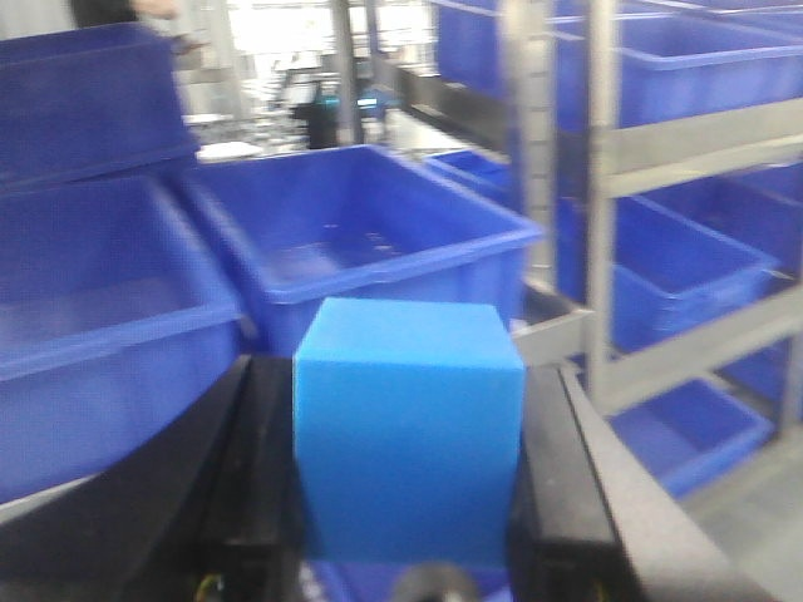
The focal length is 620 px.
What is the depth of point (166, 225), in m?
0.829
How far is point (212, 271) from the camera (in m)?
0.696
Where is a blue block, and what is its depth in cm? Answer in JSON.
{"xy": [410, 388], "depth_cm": 9.0}
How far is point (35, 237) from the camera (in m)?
0.882
